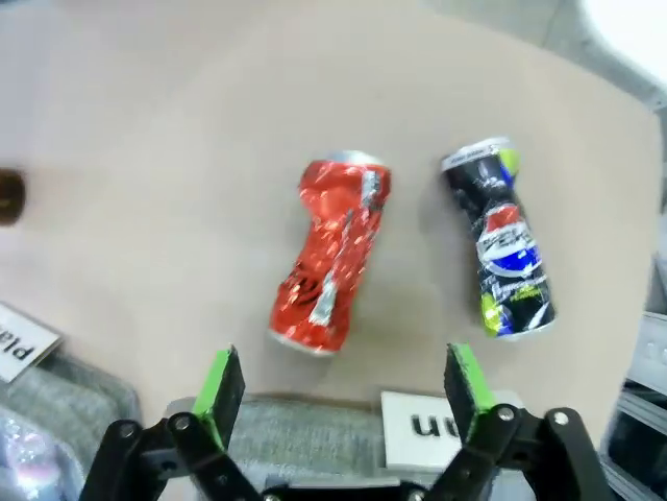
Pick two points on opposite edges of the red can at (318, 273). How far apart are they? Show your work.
Actual size ≈ 12.5 cm
Edge pixels: (297, 348), (355, 151)
Apparent size = √((355 − 297)² + (348 − 151)²) = 205 px
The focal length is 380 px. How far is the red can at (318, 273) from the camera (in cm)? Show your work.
Depth = focal length × actual size / apparent size = 380 × 12.5 / 205 = 23.2 cm
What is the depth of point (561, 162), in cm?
27.1
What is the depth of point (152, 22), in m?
0.26
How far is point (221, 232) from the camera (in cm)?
27.0
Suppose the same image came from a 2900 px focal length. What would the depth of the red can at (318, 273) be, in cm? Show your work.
Depth = focal length × actual size / apparent size = 2900 × 12.5 / 205 = 176.8 cm
